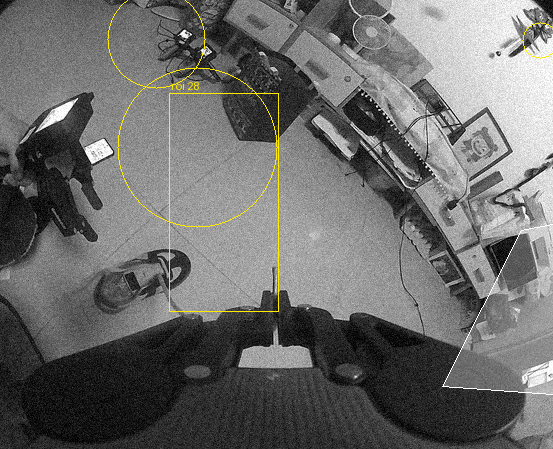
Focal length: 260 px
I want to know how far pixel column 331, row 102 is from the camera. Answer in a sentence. The z-distance from the camera to pixel column 331, row 102 is 105.0cm.
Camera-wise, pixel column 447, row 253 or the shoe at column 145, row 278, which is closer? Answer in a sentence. Of pixel column 447, row 253 and the shoe at column 145, row 278, the camera is closer to the shoe at column 145, row 278.
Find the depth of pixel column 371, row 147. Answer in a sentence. From the lens, pixel column 371, row 147 is about 108.0cm away.
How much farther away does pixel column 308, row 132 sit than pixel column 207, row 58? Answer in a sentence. Depth-wise, pixel column 308, row 132 exceeds pixel column 207, row 58 by 35.1cm.
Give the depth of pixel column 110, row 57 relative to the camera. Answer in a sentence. Judging by eye, pixel column 110, row 57 is 72.4cm from the camera.
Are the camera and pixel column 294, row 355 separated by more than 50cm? yes
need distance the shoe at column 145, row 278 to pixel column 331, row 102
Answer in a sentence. The real-world distance between the shoe at column 145, row 278 and pixel column 331, row 102 is approximately 104.5cm.
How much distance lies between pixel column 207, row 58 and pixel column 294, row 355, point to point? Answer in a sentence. The vector from pixel column 207, row 58 to pixel column 294, row 355 has a length of 112.0cm.
